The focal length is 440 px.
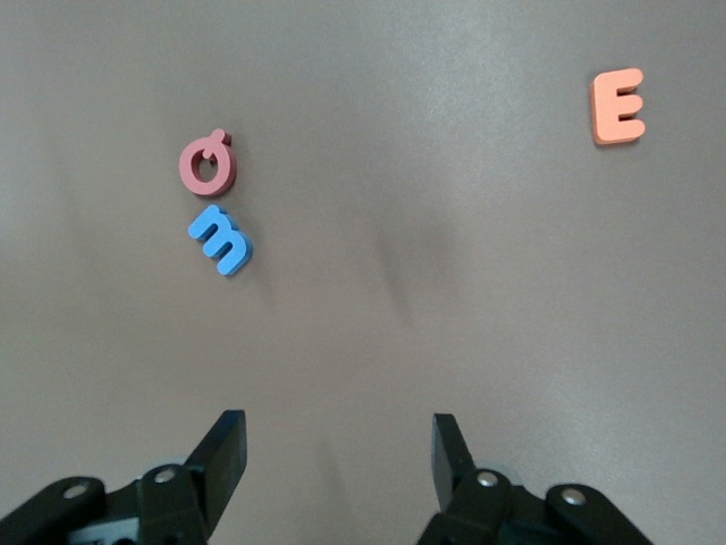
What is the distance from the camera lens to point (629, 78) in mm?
201

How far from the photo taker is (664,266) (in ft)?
0.686

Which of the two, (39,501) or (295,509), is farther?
(295,509)

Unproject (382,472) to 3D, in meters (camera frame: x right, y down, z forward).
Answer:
(0.009, 0.109, 0.245)

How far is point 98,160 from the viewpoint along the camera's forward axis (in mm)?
272

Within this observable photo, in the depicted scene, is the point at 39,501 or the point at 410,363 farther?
the point at 410,363

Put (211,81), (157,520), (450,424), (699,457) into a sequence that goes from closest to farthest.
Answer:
1. (157,520)
2. (450,424)
3. (699,457)
4. (211,81)

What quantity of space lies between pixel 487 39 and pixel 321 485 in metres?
0.258

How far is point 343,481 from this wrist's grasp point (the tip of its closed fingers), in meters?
0.102

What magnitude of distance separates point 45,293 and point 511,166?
29.9 centimetres

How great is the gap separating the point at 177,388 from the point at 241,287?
77 millimetres

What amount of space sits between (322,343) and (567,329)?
5.09 inches

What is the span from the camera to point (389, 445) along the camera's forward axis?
243 mm

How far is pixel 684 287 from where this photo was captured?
0.681 feet

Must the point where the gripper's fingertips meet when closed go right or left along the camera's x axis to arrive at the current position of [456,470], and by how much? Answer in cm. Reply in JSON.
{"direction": "right", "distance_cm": 3.5}

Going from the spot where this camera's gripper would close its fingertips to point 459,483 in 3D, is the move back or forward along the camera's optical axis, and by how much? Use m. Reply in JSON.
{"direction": "back", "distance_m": 0.051}

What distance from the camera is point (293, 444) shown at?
25.5 cm

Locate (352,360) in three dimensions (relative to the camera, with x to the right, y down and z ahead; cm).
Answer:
(-0.8, 4.6, 24.5)

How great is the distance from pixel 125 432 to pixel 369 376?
16.7cm

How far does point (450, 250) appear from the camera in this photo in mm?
230

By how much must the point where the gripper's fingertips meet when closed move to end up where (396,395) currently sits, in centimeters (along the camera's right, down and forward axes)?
(2.7, 0.3, 7.6)

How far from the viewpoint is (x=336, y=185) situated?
241mm

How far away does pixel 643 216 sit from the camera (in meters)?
0.210

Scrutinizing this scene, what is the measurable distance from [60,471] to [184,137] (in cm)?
23.7

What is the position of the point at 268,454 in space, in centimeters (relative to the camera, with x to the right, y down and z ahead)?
(-5.8, 10.5, 25.9)

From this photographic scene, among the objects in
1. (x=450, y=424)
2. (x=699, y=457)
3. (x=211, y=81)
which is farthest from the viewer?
(x=211, y=81)

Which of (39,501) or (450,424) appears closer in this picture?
(39,501)
